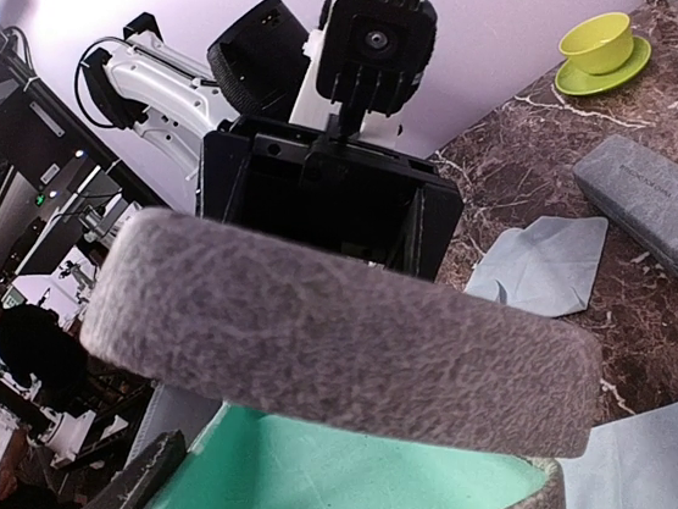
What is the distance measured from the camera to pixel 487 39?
601 millimetres

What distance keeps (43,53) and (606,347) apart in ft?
3.092

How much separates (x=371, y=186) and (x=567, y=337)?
0.455 feet

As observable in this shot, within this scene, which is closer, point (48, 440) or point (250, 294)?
point (250, 294)

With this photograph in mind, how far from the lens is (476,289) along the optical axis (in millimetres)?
387

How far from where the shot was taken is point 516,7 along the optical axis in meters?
0.570

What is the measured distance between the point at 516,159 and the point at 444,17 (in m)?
0.285

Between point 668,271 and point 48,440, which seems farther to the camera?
point 48,440

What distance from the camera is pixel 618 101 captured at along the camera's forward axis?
40.4 cm

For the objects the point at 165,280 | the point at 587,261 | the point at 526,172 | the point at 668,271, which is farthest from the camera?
the point at 526,172

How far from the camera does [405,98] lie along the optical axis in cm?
15.0

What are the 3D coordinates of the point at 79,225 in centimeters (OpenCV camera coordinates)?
(-62.4, -6.8, 87.4)

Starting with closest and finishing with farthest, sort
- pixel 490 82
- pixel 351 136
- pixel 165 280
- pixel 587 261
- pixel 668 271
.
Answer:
pixel 165 280, pixel 351 136, pixel 668 271, pixel 587 261, pixel 490 82

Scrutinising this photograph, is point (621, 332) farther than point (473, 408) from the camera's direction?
Yes

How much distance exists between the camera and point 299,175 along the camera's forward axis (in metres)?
0.184

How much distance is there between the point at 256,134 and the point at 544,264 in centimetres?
28.0

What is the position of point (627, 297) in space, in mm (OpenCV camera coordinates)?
(216, 33, 262)

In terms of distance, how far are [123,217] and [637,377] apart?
99.5 cm

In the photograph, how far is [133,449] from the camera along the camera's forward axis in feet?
2.122

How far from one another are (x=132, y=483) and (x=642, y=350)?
29.5 cm

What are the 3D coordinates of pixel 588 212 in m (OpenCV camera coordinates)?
(0.235, -0.038, 0.345)

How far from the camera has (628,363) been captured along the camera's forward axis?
23.1 centimetres

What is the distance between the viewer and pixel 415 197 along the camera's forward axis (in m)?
0.175
